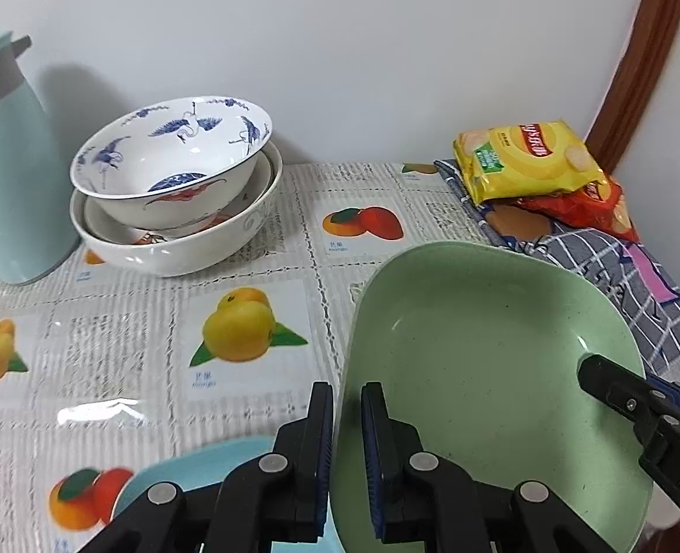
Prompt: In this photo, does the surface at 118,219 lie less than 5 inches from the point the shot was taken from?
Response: No

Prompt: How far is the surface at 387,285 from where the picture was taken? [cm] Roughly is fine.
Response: 14 centimeters or so.

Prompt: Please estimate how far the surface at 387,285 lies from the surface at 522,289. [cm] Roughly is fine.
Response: Roughly 7 centimeters.

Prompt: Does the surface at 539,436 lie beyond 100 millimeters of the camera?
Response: Yes

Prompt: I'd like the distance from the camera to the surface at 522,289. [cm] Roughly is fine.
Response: 16 centimeters or so.

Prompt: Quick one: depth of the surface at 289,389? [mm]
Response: It's about 238 millimeters away.

